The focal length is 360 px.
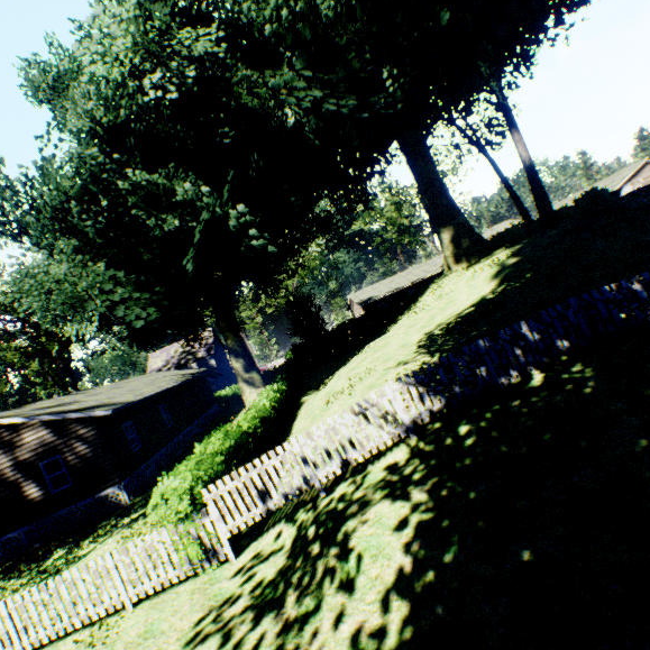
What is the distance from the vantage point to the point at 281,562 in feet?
24.4

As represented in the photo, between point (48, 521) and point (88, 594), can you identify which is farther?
point (48, 521)

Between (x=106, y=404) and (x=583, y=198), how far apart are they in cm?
2794

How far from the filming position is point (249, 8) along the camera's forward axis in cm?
1372

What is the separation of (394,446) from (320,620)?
3998 mm

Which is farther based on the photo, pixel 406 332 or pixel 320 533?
pixel 406 332

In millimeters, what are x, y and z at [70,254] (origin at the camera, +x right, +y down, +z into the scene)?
(-13022, -3598, 17841)

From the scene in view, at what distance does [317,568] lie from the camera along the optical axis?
6624 millimetres

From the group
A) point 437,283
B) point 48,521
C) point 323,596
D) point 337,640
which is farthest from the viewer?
point 437,283

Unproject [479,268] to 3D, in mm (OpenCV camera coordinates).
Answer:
(8558, -3094, 20151)

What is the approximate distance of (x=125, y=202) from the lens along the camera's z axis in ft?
56.1

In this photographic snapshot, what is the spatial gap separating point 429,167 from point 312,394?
16365 mm

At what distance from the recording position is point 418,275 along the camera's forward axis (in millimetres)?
53925

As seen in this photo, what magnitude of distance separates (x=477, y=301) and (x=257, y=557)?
13.7m

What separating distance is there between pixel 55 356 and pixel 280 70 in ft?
112

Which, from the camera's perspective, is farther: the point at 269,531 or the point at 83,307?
the point at 83,307

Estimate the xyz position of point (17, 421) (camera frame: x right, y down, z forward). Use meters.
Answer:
(-14.35, 4.52, 16.33)

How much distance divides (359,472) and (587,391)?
201 inches

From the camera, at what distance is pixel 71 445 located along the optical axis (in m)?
17.0

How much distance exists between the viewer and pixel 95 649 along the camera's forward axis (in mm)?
7204

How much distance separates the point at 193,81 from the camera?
48.9 feet

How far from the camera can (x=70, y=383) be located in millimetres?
36053

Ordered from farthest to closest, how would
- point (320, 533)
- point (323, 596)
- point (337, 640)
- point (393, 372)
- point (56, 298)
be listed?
1. point (56, 298)
2. point (393, 372)
3. point (320, 533)
4. point (323, 596)
5. point (337, 640)
